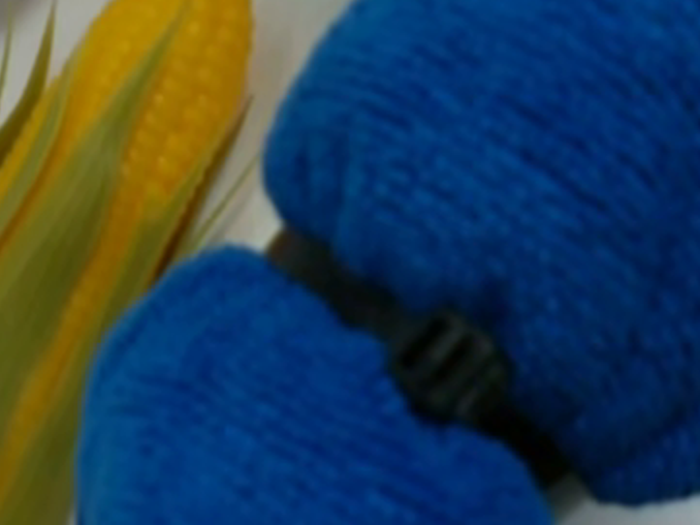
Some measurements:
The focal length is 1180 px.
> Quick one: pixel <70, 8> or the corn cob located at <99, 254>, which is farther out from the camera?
Pixel <70, 8>
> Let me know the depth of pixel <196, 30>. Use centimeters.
23.9 cm
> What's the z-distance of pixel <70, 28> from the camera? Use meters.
0.302 m
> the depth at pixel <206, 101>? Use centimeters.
24.2 cm
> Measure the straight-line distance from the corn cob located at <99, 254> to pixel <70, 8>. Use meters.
0.093 m
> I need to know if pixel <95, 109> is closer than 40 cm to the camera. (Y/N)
Y
